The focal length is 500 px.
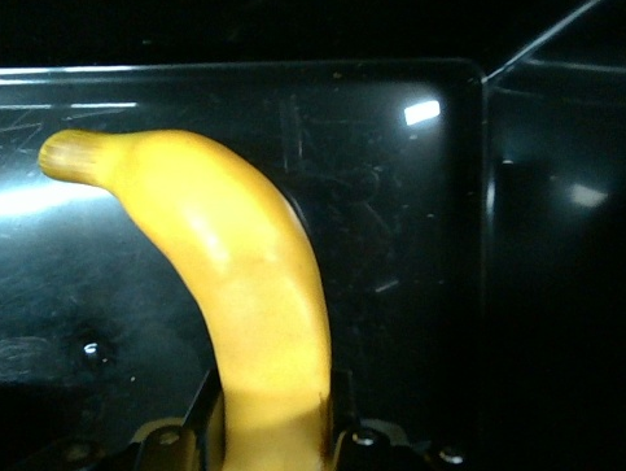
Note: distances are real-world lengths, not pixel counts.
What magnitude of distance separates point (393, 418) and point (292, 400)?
73mm

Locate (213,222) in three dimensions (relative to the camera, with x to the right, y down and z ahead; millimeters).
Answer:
(-28, -4, 139)

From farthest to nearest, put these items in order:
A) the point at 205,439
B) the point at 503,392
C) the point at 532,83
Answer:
the point at 503,392, the point at 532,83, the point at 205,439

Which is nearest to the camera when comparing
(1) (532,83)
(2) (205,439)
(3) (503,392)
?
(2) (205,439)

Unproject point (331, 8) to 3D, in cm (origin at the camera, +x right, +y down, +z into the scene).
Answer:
(0.5, -6.4, 14.0)

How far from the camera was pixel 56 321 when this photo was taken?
192mm

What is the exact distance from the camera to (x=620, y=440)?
0.120m

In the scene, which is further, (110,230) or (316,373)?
(110,230)

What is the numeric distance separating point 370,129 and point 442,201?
38 mm

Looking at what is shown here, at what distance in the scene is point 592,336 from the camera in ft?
0.425

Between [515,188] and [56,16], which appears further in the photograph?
[515,188]

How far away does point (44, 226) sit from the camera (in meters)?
0.189

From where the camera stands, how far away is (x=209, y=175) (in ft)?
0.467

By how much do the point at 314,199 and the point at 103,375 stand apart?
0.350 ft

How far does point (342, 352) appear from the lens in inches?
7.59

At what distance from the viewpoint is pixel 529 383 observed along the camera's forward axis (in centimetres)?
16.4

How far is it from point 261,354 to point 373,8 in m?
0.102

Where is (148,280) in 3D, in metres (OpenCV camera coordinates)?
(-0.063, 0.017, 0.191)

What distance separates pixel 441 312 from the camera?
0.192 meters

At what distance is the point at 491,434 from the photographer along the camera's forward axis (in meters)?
0.191

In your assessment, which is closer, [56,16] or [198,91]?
[56,16]

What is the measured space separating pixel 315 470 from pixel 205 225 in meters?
0.075

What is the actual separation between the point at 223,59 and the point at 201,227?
0.248 ft
